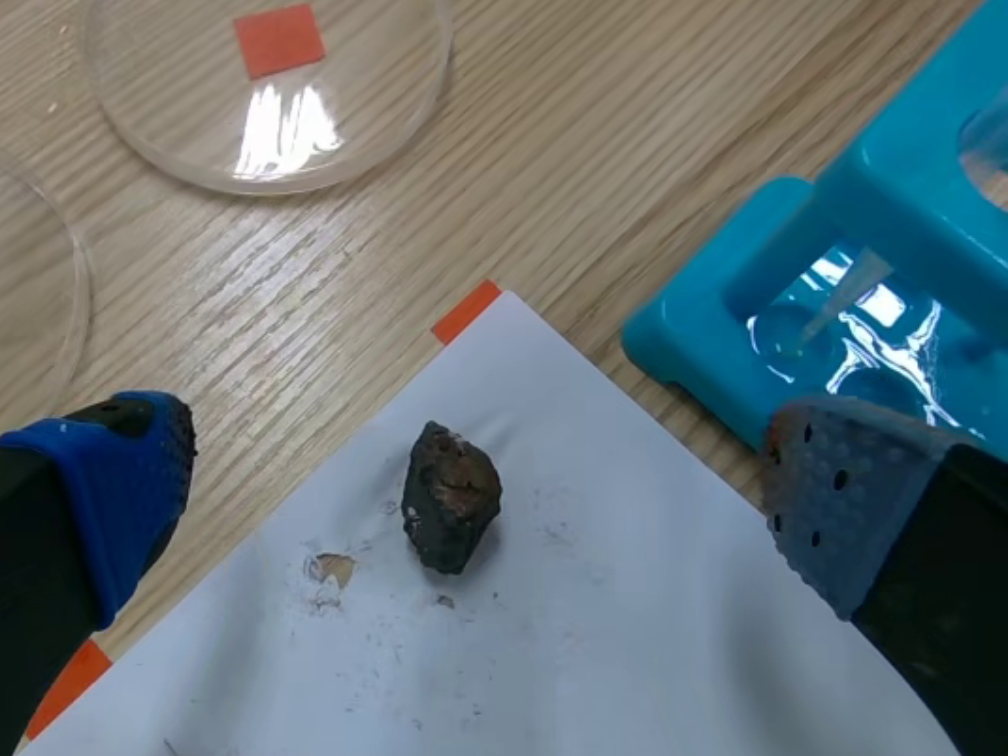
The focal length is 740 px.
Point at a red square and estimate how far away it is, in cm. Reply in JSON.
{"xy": [281, 38], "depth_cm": 19.2}
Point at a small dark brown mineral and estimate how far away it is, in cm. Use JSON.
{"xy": [453, 485], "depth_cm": 13.7}
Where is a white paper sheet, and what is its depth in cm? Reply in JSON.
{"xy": [634, 692], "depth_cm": 14.7}
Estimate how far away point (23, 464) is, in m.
0.080
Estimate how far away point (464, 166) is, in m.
0.183
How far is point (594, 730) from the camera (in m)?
0.144
